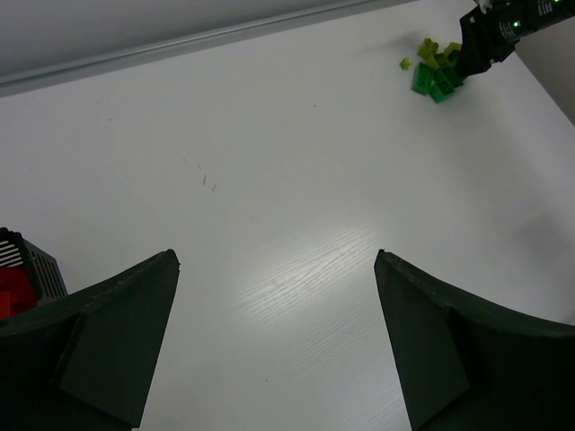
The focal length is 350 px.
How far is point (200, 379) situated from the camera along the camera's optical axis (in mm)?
406

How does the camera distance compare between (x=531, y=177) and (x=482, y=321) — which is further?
(x=531, y=177)

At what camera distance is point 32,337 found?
67mm

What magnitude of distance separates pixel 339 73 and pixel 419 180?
9.27 inches

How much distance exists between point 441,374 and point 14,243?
15.19 inches

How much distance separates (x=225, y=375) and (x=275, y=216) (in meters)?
0.214

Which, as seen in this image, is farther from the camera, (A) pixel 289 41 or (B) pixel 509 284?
(A) pixel 289 41

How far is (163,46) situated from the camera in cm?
55.6

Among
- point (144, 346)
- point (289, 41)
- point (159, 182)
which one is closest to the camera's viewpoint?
point (144, 346)

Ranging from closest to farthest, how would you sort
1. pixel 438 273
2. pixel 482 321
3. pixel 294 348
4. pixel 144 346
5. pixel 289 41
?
pixel 482 321 < pixel 144 346 < pixel 294 348 < pixel 438 273 < pixel 289 41

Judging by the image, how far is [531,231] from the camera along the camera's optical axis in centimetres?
60.3

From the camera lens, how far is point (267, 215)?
1.630 feet

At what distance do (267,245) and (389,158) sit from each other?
0.259 m

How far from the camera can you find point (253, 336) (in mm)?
437

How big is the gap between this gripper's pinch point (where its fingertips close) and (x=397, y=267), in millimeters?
52

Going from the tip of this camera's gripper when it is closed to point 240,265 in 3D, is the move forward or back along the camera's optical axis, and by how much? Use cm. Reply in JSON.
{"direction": "forward", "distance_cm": 31.4}

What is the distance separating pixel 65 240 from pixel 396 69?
0.612 m

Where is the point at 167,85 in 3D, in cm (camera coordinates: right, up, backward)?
(-18.7, 19.7, -53.1)

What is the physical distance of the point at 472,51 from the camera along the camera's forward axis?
60.4 centimetres

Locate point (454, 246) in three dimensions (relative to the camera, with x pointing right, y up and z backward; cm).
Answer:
(25.8, -4.8, -55.4)

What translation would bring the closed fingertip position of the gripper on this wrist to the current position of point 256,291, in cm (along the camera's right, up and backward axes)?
(-3.8, -7.9, -30.8)

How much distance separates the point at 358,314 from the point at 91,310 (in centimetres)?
43.1

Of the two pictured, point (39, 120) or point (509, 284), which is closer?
point (39, 120)

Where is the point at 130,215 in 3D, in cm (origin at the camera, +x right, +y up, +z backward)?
(-20.7, 0.1, -45.3)

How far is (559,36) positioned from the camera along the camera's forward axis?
74.4 cm

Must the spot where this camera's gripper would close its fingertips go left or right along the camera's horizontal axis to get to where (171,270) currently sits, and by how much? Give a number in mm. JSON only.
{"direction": "left", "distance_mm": 42}

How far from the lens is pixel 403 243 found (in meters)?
0.534
